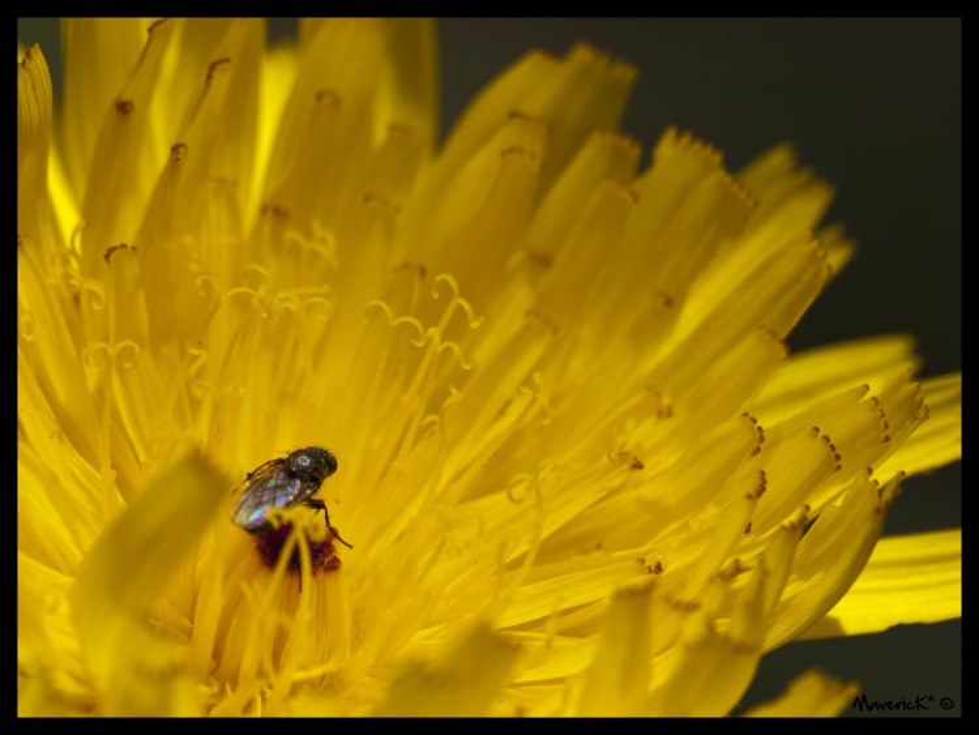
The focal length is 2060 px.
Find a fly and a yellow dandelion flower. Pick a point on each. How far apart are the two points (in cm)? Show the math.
Fly: pixel (285, 488), depth ≈ 4.7 cm
Yellow dandelion flower: pixel (435, 397), depth ≈ 5.4 cm
Offset across the image ≈ 0.4 cm
Depth offset = 5.4 − 4.7 = 0.7 cm
Straight-line distance = √(offset across the image² + depth offset²) = √(0.4² + 0.7²) = 0.8 cm
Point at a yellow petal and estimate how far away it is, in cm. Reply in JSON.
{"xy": [137, 588], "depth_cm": 4.0}
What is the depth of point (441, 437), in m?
0.051
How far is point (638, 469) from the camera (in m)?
0.050
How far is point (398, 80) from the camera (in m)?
0.058
